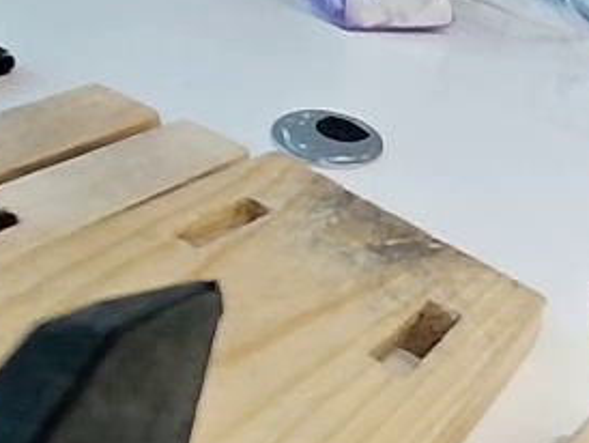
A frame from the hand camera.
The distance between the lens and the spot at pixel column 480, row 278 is 22 centimetres.
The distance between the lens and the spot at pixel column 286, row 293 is 21 centimetres.
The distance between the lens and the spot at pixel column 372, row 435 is 17 centimetres.
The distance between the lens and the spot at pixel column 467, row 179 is 33 centimetres.
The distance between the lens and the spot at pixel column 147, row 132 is 30 centimetres.
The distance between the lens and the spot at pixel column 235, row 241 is 23 centimetres.
